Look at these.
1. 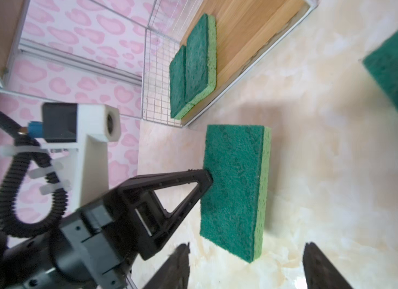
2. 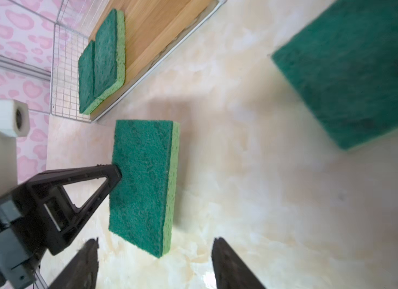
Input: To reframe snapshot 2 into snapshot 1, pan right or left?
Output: left
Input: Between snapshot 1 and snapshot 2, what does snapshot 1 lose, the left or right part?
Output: right
